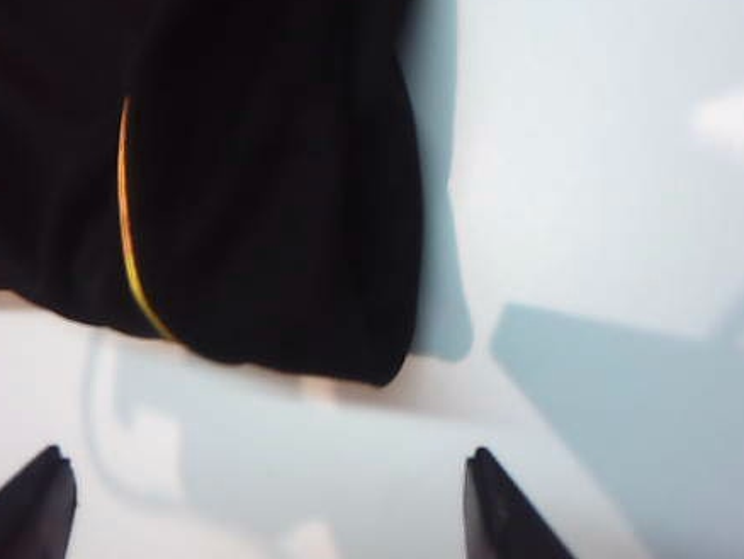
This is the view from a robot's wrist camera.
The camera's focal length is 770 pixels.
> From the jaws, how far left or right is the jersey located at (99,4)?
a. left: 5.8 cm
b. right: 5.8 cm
a
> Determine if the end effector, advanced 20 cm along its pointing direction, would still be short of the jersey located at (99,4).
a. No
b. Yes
a
